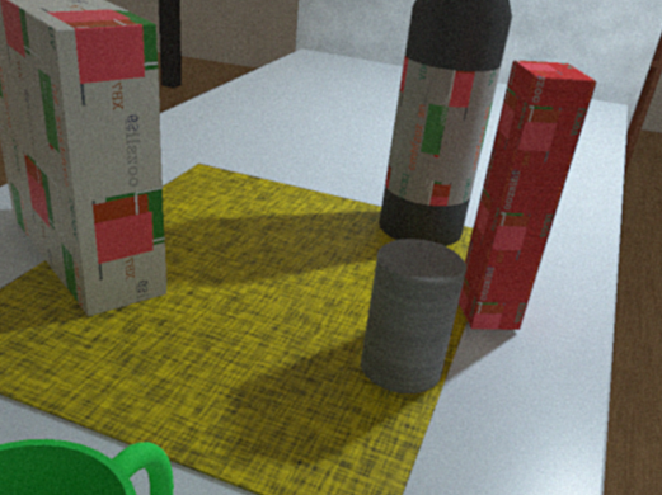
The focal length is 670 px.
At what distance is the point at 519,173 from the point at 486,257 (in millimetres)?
64

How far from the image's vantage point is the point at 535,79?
404mm

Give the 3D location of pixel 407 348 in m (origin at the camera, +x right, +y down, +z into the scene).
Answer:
(0.045, 0.060, 0.398)

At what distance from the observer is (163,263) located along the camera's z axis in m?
0.473

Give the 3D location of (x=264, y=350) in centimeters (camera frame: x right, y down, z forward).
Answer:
(-4.4, 6.9, 44.0)

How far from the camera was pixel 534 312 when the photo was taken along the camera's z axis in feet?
1.706

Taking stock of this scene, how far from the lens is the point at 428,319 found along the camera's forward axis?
0.389 meters

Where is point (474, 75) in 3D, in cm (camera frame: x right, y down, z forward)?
(10.8, -12.8, 52.5)

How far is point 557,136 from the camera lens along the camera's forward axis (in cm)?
42.2

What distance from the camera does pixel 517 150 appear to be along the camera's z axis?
0.423 meters

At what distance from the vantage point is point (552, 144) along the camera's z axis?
0.424 metres

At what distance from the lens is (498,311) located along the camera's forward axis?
481mm

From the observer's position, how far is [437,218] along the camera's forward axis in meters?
0.580
